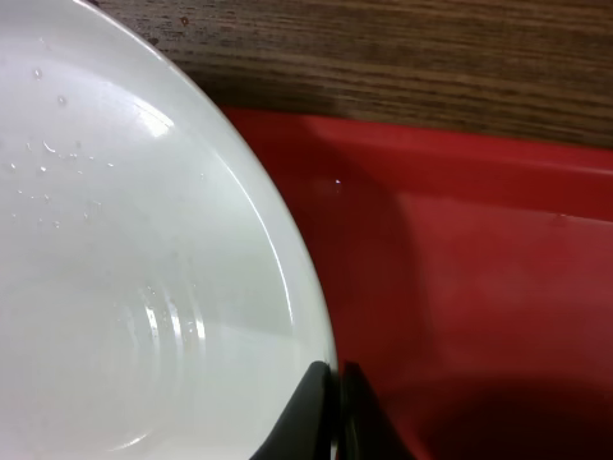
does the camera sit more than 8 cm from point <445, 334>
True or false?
true
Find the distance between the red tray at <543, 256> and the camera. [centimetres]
I'd say 10 cm.
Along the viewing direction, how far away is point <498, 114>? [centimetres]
Maybe 10 cm.
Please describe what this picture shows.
A white, glossy dish with water droplets on it is held at the tips of dark gripper fingers above a red tray on a dark wooden surface.
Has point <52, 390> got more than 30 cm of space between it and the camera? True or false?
false
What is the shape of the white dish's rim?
Round and curved.
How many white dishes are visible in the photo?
There is one white dish visible.
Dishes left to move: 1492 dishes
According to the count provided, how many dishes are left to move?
There are 1492 dishes left to move.
